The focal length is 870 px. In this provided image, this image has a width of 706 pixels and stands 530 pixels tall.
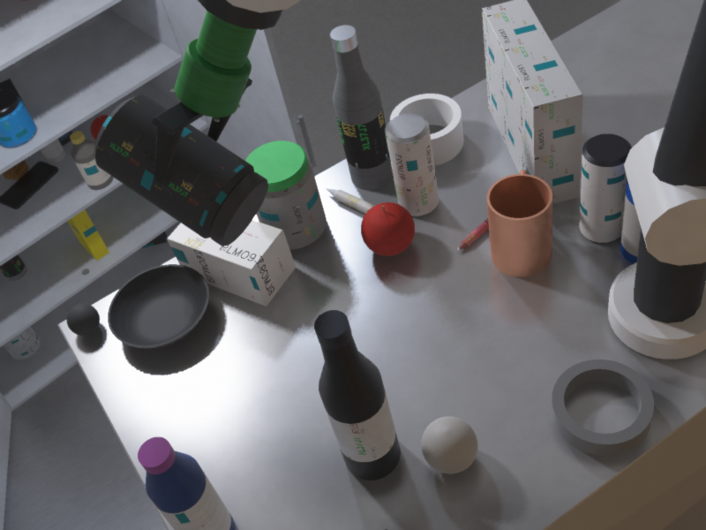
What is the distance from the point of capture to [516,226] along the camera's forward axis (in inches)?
38.01

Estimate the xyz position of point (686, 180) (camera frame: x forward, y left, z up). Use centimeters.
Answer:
(76.3, -29.4, 7.4)

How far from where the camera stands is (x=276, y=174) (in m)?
1.042

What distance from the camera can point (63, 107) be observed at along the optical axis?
1941 mm

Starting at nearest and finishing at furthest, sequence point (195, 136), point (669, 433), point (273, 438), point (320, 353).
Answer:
point (195, 136) → point (669, 433) → point (273, 438) → point (320, 353)

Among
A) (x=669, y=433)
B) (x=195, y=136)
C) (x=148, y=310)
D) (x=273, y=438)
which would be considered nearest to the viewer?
(x=195, y=136)

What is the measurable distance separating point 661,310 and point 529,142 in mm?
259

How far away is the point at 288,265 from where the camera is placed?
42.66 inches

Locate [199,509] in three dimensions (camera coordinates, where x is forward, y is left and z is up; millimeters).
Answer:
(805, 143, -227)

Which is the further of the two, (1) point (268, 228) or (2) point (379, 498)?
(1) point (268, 228)

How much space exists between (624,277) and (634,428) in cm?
18.4

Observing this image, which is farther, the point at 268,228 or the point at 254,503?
the point at 268,228

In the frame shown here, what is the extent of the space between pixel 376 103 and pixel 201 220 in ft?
1.268

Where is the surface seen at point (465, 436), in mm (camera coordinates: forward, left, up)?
(850, -111, -169)

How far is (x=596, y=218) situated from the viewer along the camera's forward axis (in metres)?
1.010

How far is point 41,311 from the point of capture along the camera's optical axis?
2.105m

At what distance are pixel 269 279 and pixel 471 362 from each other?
267mm

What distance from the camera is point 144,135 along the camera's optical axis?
764 millimetres

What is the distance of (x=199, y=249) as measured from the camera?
3.448 feet

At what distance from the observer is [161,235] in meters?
2.454

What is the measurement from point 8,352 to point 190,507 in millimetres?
1696

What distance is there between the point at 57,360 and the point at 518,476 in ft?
5.504

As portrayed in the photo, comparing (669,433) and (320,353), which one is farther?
(320,353)
